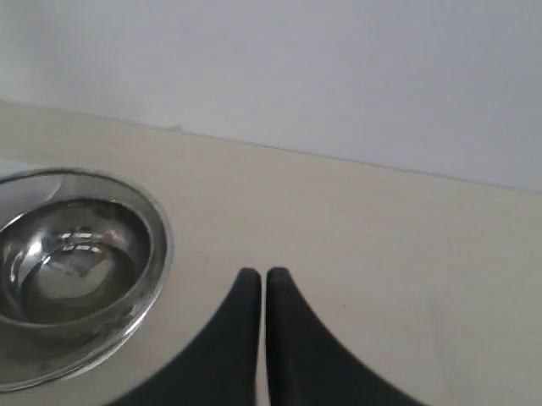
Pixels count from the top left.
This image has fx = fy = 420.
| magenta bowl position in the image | Can't see any magenta bowl. |
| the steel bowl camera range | 38 cm. |
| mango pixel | Can't see any mango. |
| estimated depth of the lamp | No lamp visible. |
